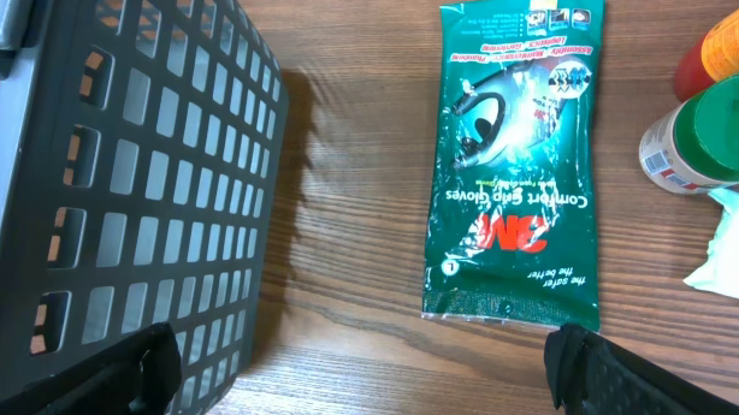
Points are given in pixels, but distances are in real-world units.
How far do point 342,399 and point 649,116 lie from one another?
372 mm

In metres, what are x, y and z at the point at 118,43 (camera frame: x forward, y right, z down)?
(0.178, -0.116, -0.076)

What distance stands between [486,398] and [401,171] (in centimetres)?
21.7

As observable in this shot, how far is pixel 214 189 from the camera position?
274 millimetres

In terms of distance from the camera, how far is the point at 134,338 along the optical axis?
3.20 inches

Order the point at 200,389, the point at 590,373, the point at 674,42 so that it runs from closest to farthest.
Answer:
the point at 590,373 < the point at 200,389 < the point at 674,42

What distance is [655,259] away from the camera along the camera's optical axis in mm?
317

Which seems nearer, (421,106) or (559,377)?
(559,377)

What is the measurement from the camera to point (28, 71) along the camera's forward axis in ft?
0.455

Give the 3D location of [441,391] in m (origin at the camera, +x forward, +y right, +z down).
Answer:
(0.346, 0.064, 0.164)

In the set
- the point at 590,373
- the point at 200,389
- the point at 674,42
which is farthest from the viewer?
the point at 674,42

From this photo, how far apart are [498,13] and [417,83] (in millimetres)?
95

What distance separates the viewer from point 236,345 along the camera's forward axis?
1.140 feet

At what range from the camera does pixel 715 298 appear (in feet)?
0.998

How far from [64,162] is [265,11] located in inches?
13.68

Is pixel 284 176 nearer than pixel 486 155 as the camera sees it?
No

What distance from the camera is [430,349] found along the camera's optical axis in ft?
1.157

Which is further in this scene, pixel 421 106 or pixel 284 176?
pixel 284 176

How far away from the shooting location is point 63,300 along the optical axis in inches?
6.58

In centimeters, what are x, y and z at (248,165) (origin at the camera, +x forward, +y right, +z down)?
(32.5, -10.1, -3.5)

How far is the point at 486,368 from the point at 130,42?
0.345m

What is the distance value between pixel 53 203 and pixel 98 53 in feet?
0.235

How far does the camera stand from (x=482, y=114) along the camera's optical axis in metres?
0.349
